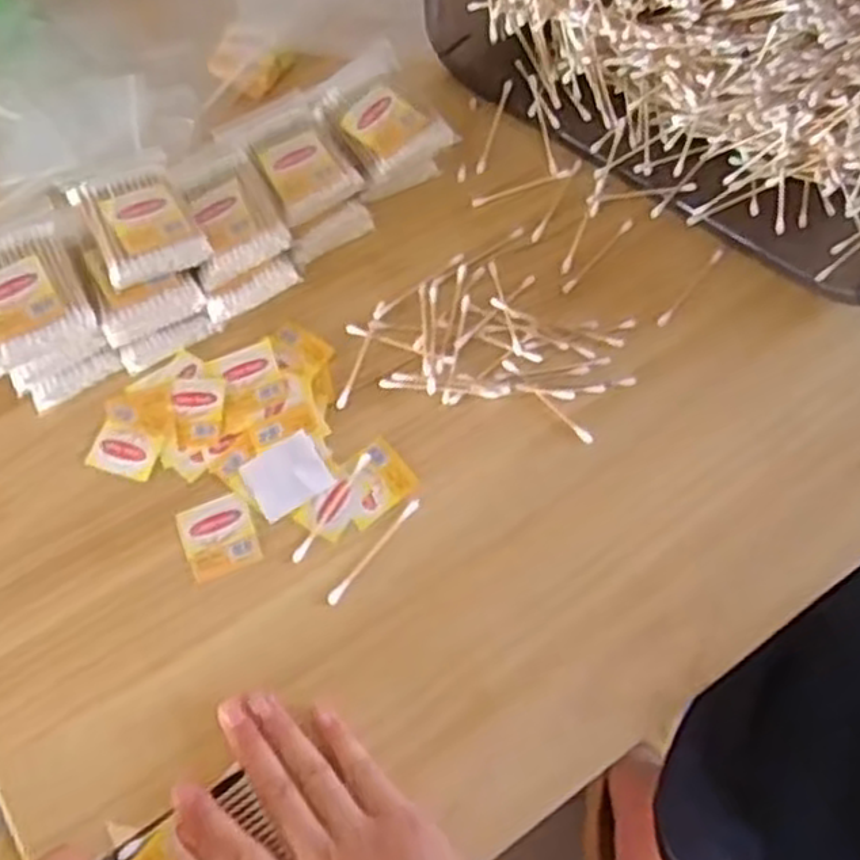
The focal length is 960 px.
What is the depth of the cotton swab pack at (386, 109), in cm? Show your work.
Edges: (345, 65), (428, 176)
Real size ≈ 8.9 cm
Apparent size = √((428 − 345)² + (176 − 65)²) = 139 px
Distance = focal length × real size / apparent size = 960 × 8.9 / 139 = 61.5 cm
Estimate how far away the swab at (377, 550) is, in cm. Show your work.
Edges: (420, 498), (327, 604)
Real size ≈ 7.8 cm
Apparent size = √((420 − 327)² + (604 − 498)²) = 141 px
Distance = focal length × real size / apparent size = 960 × 7.8 / 141 = 53.1 cm
